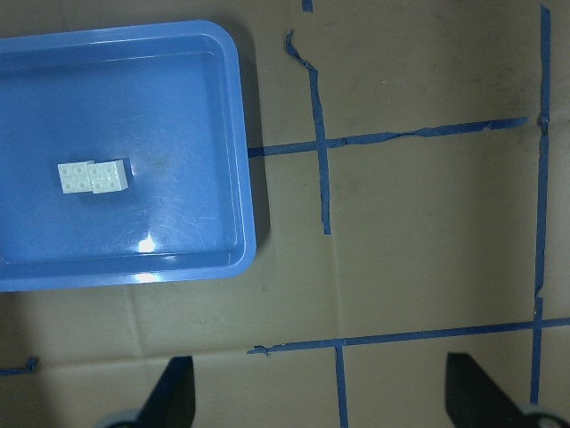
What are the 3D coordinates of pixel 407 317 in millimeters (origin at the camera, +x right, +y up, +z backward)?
(144, -124, -494)

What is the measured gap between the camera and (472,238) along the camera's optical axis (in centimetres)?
46.9

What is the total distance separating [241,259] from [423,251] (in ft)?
0.68

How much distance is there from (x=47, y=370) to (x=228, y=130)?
15.24 inches

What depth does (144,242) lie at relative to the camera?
1.582 ft

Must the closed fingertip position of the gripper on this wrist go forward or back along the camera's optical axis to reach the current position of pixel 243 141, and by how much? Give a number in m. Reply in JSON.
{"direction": "forward", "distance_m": 0.261}

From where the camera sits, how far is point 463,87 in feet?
1.42

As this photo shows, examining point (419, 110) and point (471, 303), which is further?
point (471, 303)

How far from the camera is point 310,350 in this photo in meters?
0.51

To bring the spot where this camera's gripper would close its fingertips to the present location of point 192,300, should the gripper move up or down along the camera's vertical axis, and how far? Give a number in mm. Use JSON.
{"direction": "down", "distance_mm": 47}

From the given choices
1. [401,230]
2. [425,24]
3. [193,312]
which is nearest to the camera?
[425,24]

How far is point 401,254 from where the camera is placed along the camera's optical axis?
1.563ft

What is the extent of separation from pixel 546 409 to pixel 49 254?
64.0cm

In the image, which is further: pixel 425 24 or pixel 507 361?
pixel 507 361

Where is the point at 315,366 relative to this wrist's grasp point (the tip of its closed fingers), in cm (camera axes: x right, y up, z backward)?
(2.4, -13.0, -35.3)

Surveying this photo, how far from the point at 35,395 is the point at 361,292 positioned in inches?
17.41

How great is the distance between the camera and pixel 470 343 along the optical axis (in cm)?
50.0

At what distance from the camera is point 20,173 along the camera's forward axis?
0.47 meters

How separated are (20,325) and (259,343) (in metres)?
0.30

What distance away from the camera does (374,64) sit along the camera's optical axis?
43.0cm

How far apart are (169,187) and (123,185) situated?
49 mm

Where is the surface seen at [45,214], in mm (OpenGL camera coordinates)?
(-279, 0, -479)

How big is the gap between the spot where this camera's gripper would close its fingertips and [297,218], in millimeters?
315

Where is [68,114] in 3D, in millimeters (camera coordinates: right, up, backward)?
(-239, 109, -452)

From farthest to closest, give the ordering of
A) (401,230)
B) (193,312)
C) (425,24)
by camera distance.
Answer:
(193,312) → (401,230) → (425,24)

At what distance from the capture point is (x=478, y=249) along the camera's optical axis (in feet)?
1.55
